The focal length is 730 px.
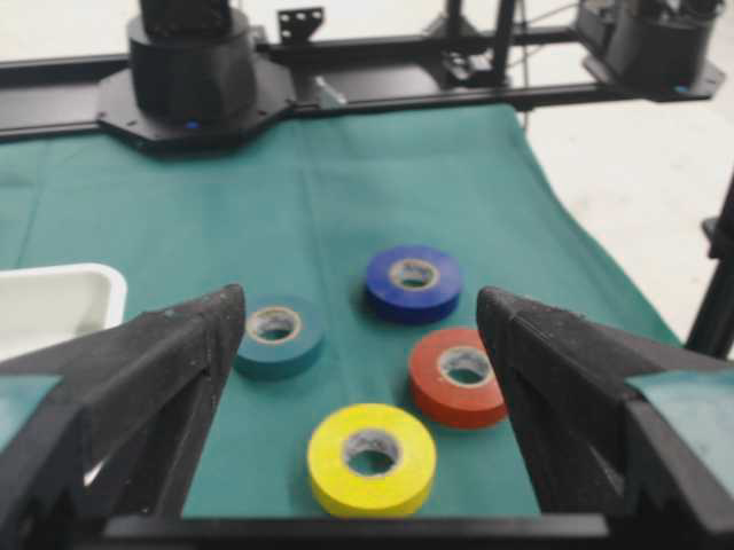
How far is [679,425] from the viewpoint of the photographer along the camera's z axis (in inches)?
3.55

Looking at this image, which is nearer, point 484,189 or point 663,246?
point 484,189

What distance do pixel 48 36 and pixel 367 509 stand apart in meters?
2.63

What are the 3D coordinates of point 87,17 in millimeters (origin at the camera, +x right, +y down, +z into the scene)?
(-1025, -959, 2763)

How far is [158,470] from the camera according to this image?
127 mm

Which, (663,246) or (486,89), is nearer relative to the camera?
(486,89)

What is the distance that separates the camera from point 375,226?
65.1cm

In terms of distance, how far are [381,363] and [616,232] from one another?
1824 millimetres

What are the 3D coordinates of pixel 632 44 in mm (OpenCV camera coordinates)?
(322, -264, 851)

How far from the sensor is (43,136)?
0.76 metres

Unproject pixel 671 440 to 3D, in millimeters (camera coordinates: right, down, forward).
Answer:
(39, 21, 89)

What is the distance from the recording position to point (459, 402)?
468 mm

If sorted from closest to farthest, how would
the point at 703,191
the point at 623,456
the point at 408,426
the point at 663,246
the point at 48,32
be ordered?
the point at 623,456, the point at 408,426, the point at 663,246, the point at 703,191, the point at 48,32

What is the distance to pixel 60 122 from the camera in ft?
2.55

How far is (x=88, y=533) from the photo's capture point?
0.09 m

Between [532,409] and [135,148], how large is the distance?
681 millimetres

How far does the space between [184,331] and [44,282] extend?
1.486 feet

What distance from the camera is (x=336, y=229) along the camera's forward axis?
647 millimetres

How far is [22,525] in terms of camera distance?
8.5 centimetres

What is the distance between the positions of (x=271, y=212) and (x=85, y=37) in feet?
7.36

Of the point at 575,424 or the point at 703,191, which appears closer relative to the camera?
the point at 575,424

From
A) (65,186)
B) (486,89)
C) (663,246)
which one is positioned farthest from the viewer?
(663,246)

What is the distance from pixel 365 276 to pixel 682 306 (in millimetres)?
1547
